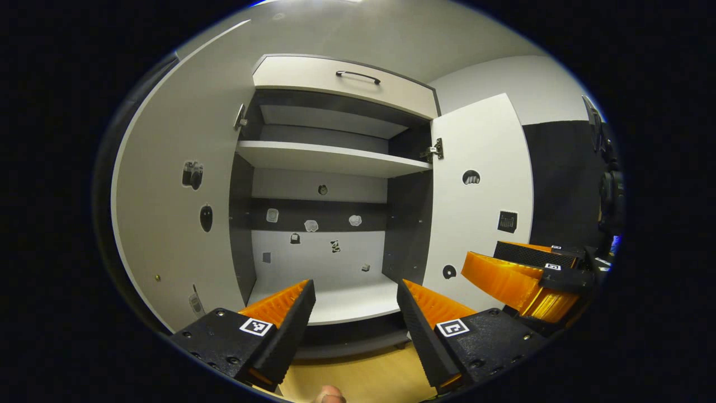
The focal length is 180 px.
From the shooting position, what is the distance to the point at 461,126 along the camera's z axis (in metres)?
0.346

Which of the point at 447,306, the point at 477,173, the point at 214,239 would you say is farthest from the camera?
the point at 477,173

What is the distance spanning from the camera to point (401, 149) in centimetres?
60.8

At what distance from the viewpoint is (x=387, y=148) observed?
2.291ft

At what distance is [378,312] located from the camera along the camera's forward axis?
400 mm

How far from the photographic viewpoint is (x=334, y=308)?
1.363 ft

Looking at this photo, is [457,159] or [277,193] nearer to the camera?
[457,159]

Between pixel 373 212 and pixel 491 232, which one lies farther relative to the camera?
pixel 373 212

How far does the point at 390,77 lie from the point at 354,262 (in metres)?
0.722

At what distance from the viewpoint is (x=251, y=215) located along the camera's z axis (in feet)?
1.682

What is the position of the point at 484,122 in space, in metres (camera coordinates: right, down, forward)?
(0.275, -0.204, 0.282)

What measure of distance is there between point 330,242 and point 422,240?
31.7 centimetres

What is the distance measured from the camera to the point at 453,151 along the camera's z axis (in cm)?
37.9

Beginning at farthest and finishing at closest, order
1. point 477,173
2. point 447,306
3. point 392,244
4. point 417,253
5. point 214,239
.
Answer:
point 392,244 > point 417,253 > point 477,173 > point 214,239 > point 447,306

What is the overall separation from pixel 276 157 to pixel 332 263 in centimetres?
45.2

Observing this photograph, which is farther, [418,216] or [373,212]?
[373,212]

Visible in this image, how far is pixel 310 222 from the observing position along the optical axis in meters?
0.592

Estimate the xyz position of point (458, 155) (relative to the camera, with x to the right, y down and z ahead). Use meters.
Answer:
(0.239, -0.130, 0.365)

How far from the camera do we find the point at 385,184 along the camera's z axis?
70.8 centimetres

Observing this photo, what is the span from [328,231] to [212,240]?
1.369 feet

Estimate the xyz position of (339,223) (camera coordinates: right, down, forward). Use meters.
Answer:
(-0.067, 0.079, 0.632)

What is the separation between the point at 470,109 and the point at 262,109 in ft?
1.841

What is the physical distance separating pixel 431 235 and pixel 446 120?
356mm
